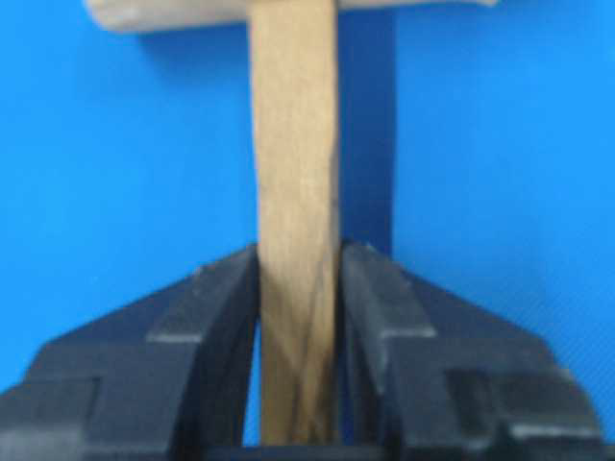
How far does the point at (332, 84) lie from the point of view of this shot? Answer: 13.1 cm.
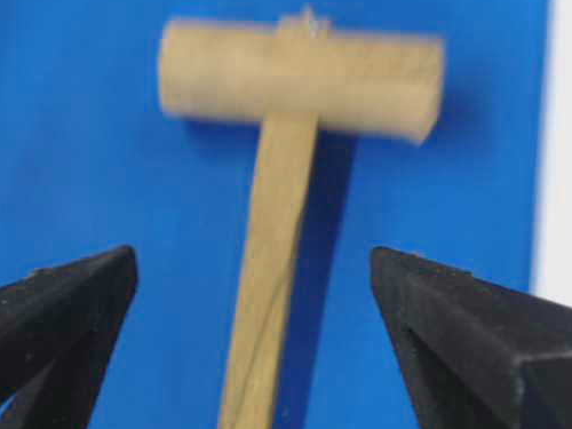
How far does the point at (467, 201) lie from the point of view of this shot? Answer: 31.2 cm.
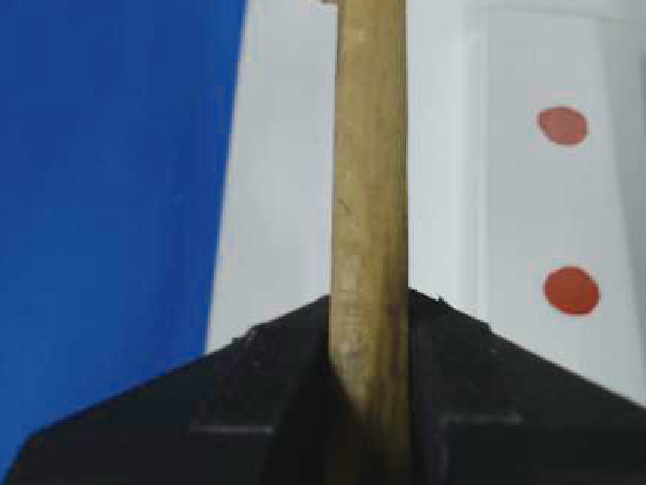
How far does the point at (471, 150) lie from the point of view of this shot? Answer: 33.0 cm.
